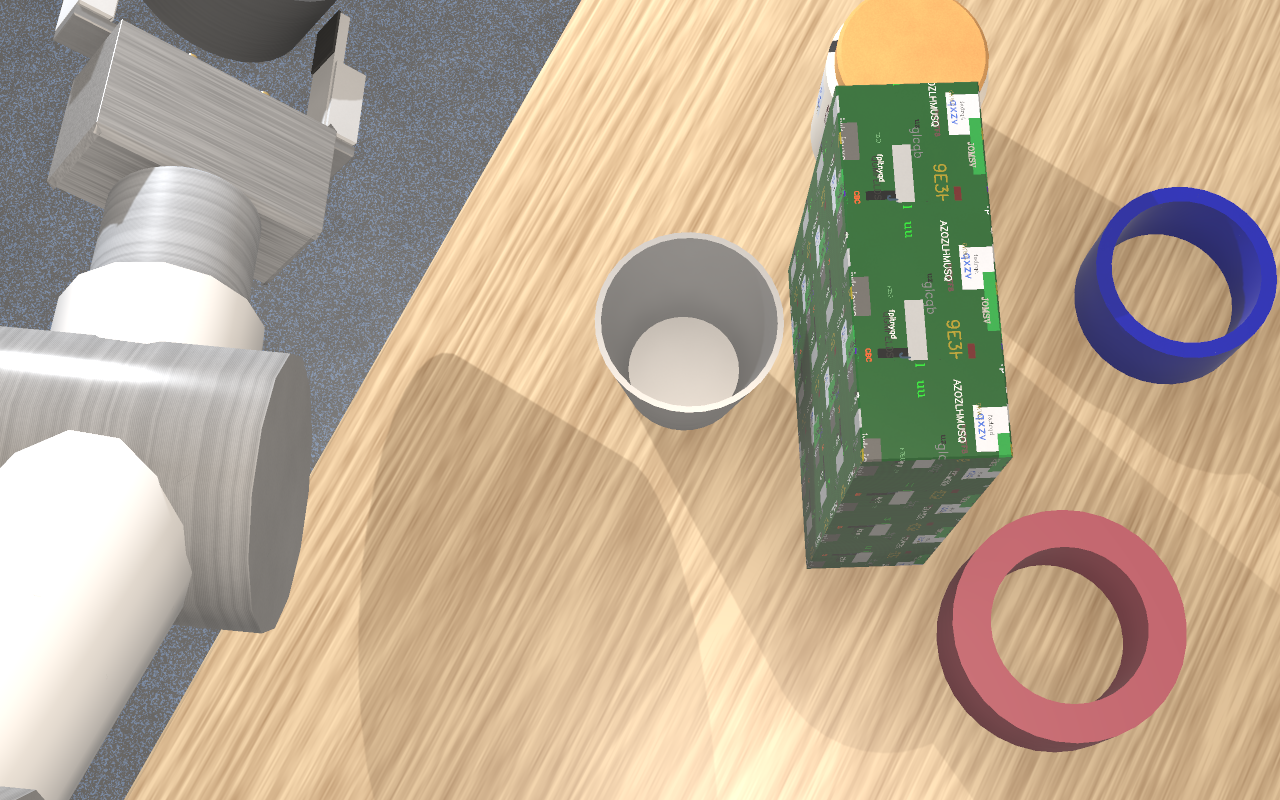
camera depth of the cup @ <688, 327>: 99.7 cm
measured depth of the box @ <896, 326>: 75.9 cm
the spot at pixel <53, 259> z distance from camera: 189.4 cm
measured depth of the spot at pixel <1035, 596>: 96.4 cm
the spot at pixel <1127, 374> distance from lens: 99.5 cm
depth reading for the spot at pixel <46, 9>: 196.7 cm
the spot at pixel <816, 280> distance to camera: 88.0 cm
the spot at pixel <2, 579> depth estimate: 57.0 cm
